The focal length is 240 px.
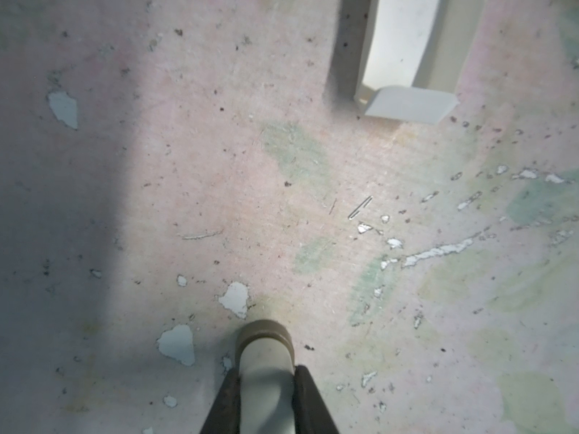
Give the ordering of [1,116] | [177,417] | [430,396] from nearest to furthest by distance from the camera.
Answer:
[1,116]
[177,417]
[430,396]

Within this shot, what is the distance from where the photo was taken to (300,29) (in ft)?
0.296

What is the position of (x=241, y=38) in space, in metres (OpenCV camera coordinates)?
(-0.017, -0.057, 0.088)

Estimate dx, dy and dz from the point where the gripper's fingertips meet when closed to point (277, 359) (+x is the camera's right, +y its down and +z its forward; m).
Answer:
(0.005, -0.007, 0.001)

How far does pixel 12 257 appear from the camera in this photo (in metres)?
0.087

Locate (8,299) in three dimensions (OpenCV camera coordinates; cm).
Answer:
(-11.9, 3.2, 9.0)

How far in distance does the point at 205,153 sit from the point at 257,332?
7.3 centimetres

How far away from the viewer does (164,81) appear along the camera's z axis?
86 mm

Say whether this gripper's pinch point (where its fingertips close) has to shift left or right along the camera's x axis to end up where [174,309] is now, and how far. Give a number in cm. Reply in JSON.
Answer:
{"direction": "left", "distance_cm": 4.1}

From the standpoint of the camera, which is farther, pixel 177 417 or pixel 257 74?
pixel 177 417

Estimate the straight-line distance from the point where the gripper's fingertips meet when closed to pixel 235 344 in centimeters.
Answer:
2.6

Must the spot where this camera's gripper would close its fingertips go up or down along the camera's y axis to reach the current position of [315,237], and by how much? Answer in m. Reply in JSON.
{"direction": "up", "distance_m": 0.049}

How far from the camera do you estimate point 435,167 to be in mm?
107

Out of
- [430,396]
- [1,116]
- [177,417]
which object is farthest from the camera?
[430,396]

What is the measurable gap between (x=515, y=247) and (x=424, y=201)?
5.1cm

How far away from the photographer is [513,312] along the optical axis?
12.9 cm

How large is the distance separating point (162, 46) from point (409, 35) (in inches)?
3.40

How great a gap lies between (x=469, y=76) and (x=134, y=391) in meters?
0.190

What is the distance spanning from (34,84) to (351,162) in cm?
11.6

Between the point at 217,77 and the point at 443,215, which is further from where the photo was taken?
the point at 443,215

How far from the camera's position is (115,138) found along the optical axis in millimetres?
86

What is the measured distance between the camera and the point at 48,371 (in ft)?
0.320

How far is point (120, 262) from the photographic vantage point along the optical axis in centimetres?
9.4

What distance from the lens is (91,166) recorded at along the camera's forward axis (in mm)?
86

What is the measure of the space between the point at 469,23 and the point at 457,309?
10.9 centimetres

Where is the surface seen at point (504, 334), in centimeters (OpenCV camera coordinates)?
(10.8, 5.6, 13.1)
